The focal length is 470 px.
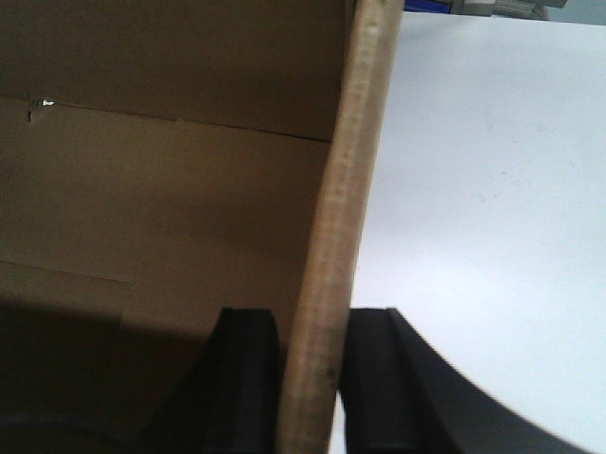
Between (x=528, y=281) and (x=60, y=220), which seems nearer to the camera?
(x=60, y=220)

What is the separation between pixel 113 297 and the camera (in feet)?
1.069

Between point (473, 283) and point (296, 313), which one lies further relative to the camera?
point (473, 283)

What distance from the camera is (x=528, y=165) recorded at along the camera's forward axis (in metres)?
0.577

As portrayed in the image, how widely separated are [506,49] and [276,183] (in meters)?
0.408

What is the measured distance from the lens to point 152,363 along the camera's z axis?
312 millimetres

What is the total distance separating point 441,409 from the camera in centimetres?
7.0

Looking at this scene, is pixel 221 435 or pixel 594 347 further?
pixel 594 347

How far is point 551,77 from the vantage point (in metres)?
0.549

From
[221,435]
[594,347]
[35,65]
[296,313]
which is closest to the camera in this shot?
[221,435]

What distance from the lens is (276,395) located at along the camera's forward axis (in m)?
0.093

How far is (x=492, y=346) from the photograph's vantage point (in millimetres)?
452

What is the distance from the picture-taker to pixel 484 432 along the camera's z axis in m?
0.065

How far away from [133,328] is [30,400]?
0.229ft

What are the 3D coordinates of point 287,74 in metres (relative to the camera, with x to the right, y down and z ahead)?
(-0.008, -0.075, 0.258)

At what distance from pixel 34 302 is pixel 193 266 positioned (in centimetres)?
11.1

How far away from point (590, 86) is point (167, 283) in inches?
20.07

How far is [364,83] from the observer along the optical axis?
0.101m

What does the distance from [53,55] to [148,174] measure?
0.333ft

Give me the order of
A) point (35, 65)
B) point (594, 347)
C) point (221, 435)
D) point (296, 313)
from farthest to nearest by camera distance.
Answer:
point (594, 347)
point (35, 65)
point (296, 313)
point (221, 435)

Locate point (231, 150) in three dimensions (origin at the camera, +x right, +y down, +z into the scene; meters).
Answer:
(-0.054, -0.046, 0.355)

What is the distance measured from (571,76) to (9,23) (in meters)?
0.542

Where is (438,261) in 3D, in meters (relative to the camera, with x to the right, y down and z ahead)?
(0.147, 0.055, 0.508)
